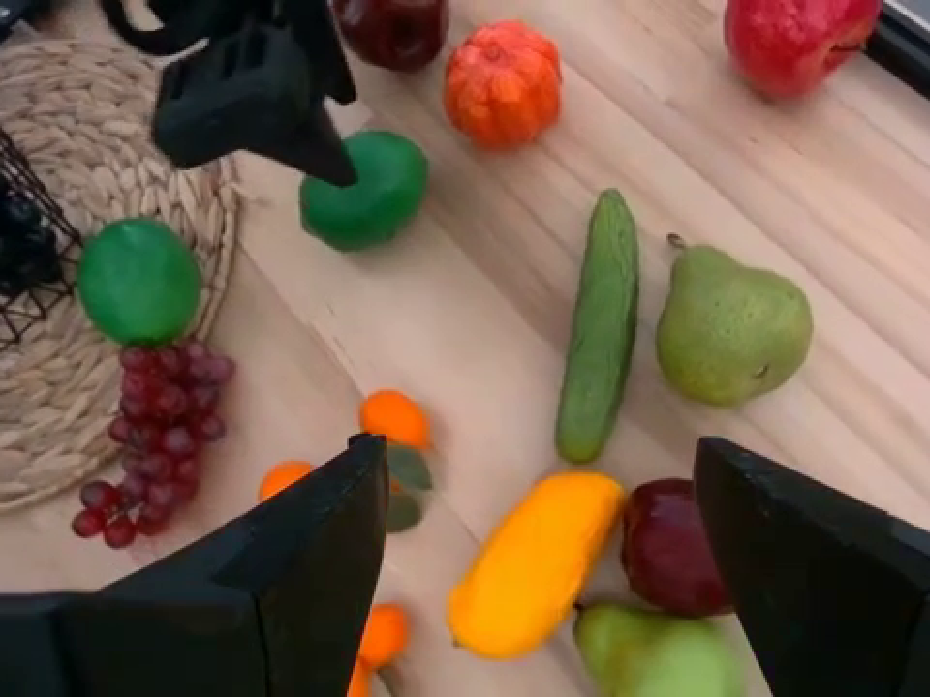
### Which way should the camera pan to bring the pear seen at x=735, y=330 to the middle of the frame: left or right?
Right.

### If a line-scan sensor read this frame column by column starting from the left edge, which would it capture first, the pear or the yellow squash?
The yellow squash.

### Which side edge of the image, right or left, would the dark red apple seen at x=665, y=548 reach first if pushed sideways along the shortest route out?
Right.

### Of the two upright gridlines in a rule-of-thirds overlay, which one, right or left, is closer to the cucumber?
Right.

### Sweeping a vertical line from the image's left edge toward its right, would it reach the dark red apple before the yellow squash?
No.

### A puck slides from the cucumber horizontally toward the right border of the image. Will it go over the image's central vertical line?
No.

